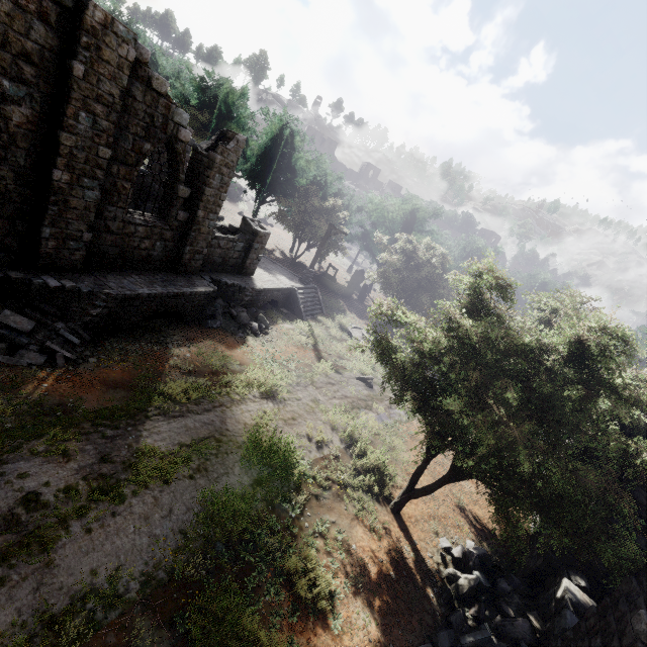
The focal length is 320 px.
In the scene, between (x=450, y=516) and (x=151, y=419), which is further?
(x=450, y=516)

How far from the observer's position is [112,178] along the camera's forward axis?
1036cm

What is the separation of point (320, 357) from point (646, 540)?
44.0 ft

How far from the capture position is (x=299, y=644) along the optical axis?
18.9 ft

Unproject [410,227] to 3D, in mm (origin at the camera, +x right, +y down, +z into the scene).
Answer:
(10812, -11812, 40000)

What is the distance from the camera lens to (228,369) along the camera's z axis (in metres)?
12.6

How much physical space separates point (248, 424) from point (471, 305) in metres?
7.54

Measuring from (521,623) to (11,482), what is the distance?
11.2 meters

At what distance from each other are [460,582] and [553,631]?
78.1 inches

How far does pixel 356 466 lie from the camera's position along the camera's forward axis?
10898 mm

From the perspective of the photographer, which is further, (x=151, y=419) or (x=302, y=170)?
(x=302, y=170)

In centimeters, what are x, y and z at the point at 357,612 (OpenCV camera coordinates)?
(70, 599, 672)

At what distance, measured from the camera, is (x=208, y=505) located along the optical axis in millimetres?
7082

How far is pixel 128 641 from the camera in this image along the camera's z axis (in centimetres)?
477

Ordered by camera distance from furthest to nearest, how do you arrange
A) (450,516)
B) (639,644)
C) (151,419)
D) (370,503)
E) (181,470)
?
(450,516) > (370,503) > (151,419) > (181,470) > (639,644)

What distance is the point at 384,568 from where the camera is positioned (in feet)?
26.2

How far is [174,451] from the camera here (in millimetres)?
7961

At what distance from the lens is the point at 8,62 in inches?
284

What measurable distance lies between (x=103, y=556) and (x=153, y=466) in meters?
2.00

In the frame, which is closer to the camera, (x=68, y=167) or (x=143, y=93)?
(x=68, y=167)

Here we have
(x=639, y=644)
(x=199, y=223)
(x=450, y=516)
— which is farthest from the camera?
(x=199, y=223)

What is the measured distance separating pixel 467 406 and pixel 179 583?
6139 millimetres

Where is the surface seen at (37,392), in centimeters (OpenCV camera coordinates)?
(-674, 163, 764)
